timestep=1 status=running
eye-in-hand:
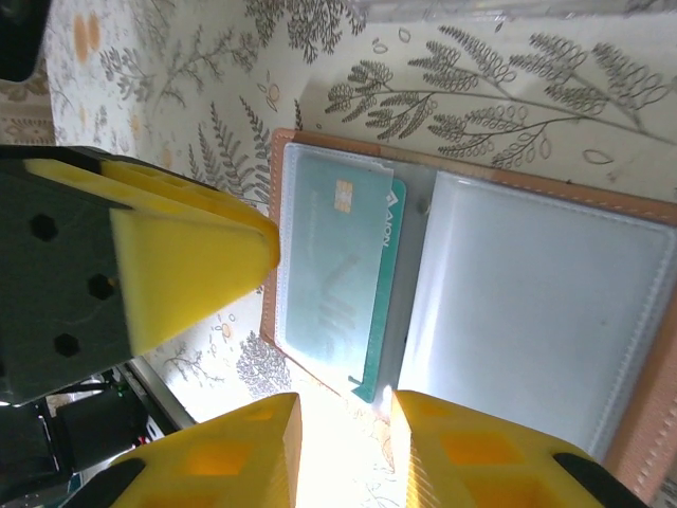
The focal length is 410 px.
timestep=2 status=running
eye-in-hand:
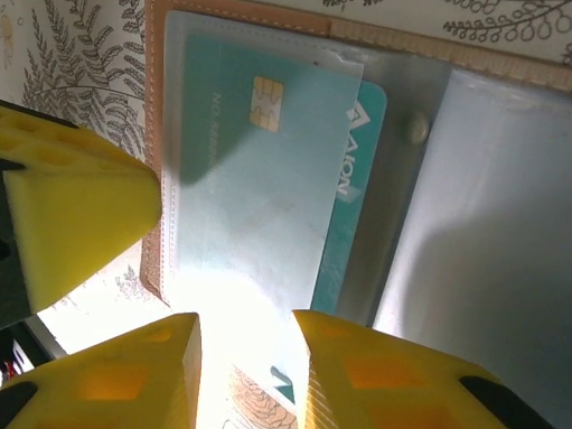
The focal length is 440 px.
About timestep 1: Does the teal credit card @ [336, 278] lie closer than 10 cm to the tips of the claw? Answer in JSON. {"estimate": true}
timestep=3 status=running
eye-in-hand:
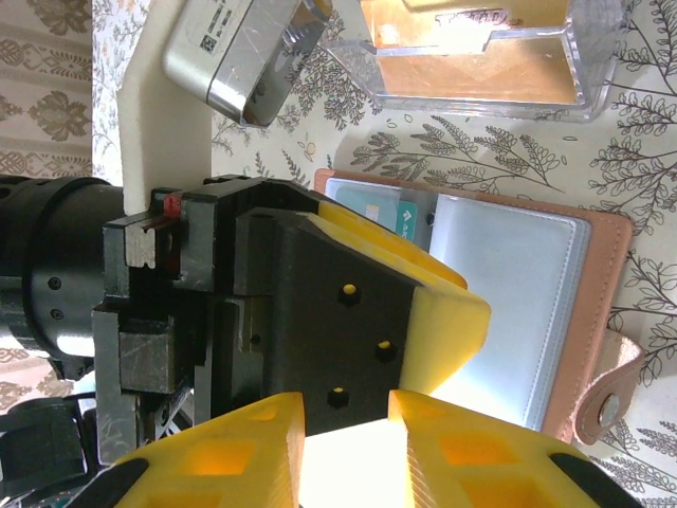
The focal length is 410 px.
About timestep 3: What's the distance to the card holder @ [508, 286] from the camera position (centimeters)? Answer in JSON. {"estimate_cm": 16.6}
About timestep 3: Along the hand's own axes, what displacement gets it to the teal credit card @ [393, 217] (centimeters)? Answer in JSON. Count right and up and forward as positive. {"right_cm": 2.5, "up_cm": 0.3, "forward_cm": 12.0}
